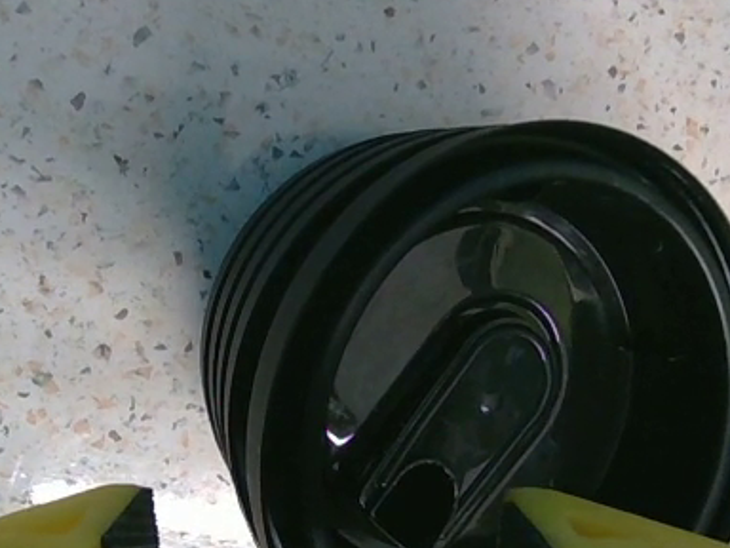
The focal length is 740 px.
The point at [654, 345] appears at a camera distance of 0.138 m.
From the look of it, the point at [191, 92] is 0.154 m from the camera.
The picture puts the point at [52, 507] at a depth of 0.082 m.
